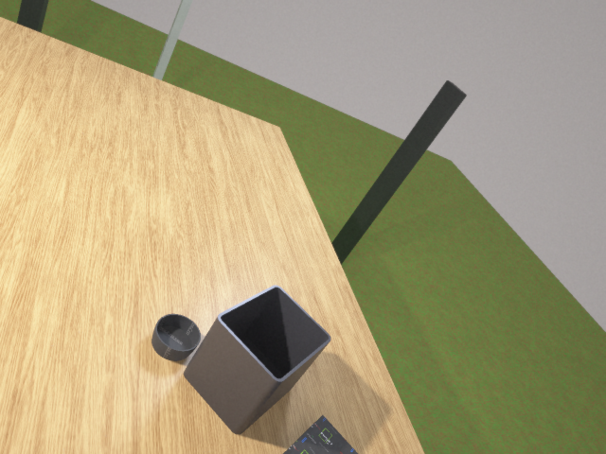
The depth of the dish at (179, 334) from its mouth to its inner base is 2 centimetres.
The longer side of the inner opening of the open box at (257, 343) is 13 centimetres.
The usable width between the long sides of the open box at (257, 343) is 11 centimetres.
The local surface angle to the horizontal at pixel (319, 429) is 0°.
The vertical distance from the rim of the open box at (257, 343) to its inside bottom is 11 centimetres.
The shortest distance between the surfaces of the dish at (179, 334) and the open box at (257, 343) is 1 centimetre.
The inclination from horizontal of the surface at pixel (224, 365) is 90°.
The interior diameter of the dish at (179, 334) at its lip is 6 centimetres.
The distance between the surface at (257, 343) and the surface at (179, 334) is 12 centimetres.
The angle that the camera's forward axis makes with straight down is 62°.
